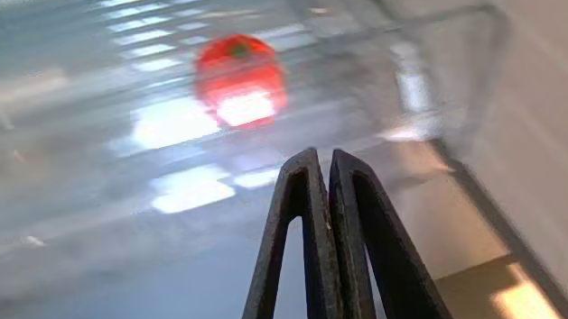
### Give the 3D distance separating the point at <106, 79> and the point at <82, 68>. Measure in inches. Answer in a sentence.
The point at <106, 79> and the point at <82, 68> sit about 1.1 in from each other.

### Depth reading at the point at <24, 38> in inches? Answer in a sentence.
The depth of the point at <24, 38> is 22.8 in.

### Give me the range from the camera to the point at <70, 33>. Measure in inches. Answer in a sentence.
The range from the camera to the point at <70, 33> is 23.3 in.

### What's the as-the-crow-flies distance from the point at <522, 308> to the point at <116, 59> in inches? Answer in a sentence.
The point at <116, 59> lies at a distance from the point at <522, 308> of about 41.0 in.

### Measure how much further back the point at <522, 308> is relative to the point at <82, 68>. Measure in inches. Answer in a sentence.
The extra depth of the point at <522, 308> over the point at <82, 68> is 26.2 in.

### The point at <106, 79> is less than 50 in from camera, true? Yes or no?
Yes

